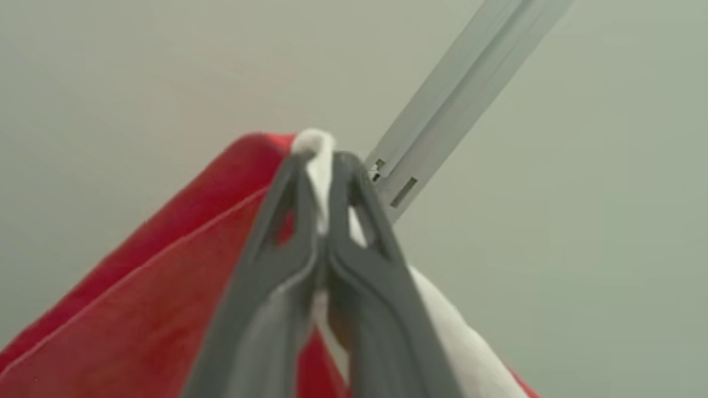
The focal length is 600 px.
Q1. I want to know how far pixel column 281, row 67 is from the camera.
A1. It's about 18.4in away.

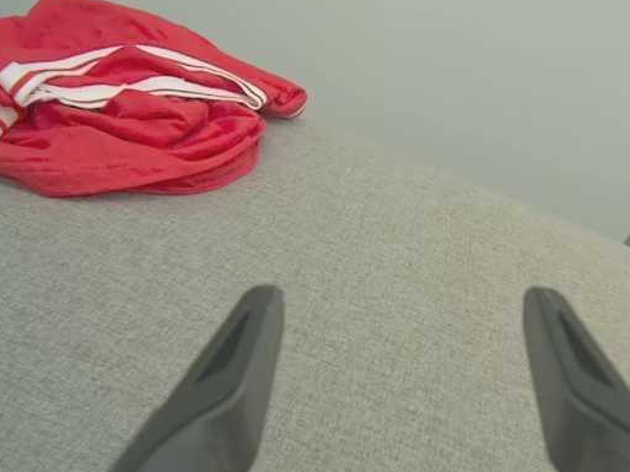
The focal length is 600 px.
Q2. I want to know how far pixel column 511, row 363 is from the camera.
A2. It's about 11.2in away.

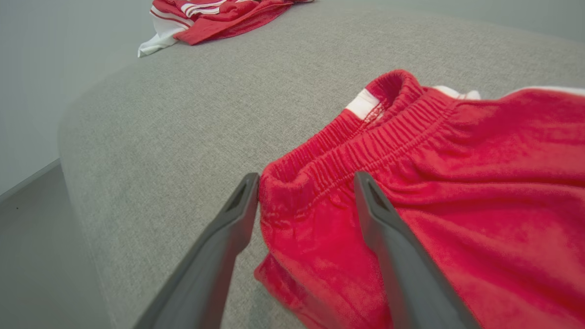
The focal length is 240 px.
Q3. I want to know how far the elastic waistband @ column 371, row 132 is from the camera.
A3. It's about 4.5in away.

